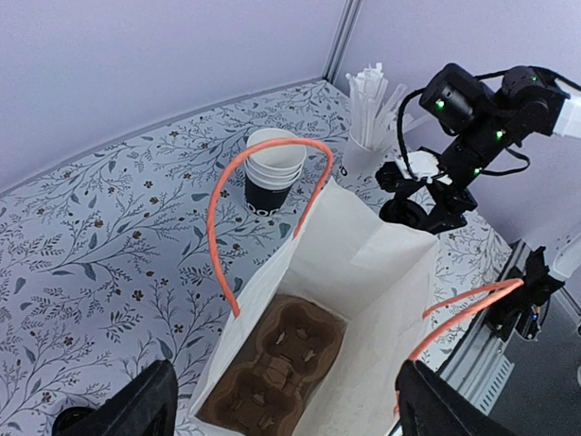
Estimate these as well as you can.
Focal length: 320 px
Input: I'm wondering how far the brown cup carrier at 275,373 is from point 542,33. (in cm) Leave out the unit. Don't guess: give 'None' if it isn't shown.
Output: 78.3
